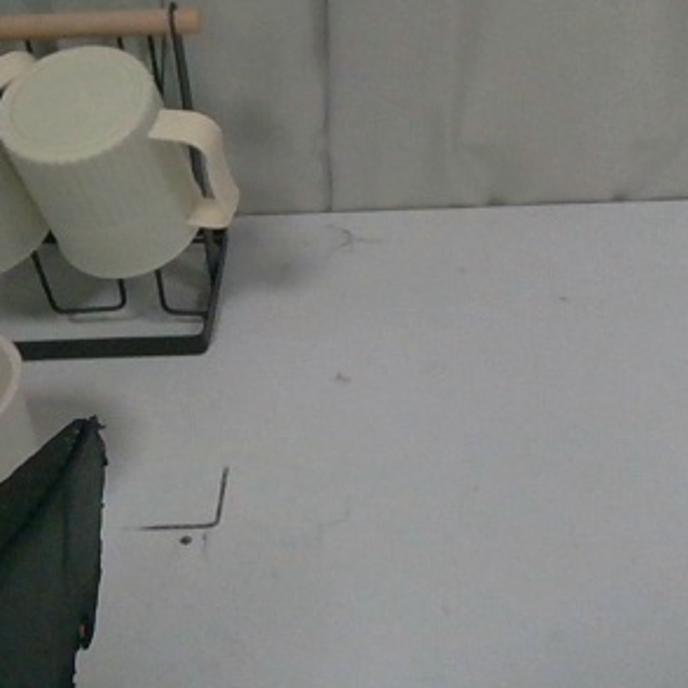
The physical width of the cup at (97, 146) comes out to 0.09 m.
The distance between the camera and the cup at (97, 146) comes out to 0.42 m.
